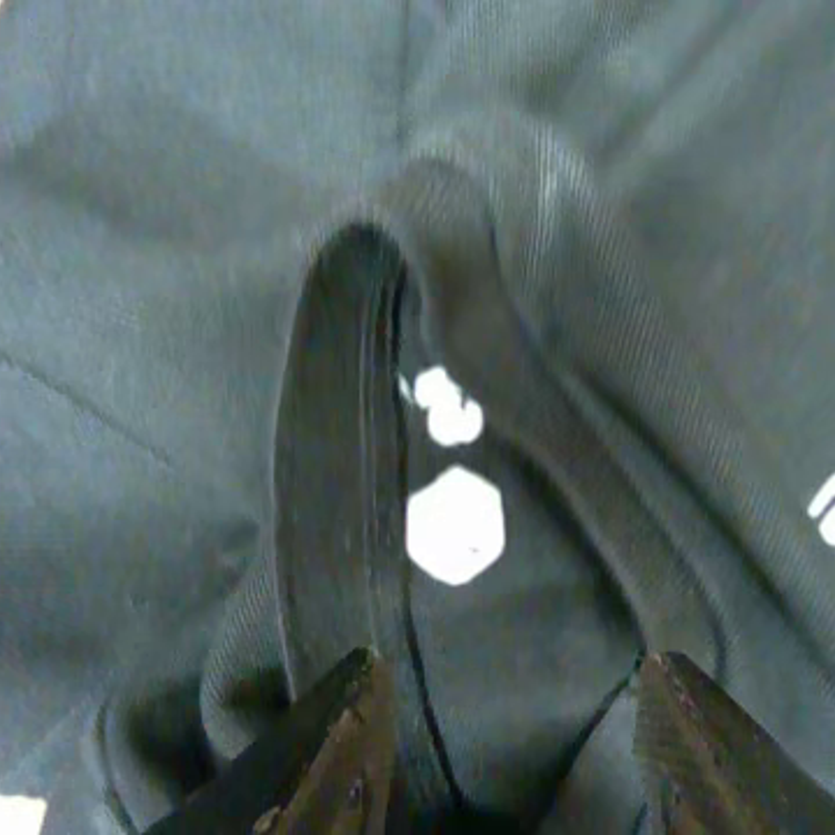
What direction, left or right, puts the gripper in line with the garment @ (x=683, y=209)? I'd say right.
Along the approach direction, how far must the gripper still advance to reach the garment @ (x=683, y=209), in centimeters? Still 8 cm.
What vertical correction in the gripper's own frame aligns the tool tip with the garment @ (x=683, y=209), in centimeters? The gripper should go 5 cm up.
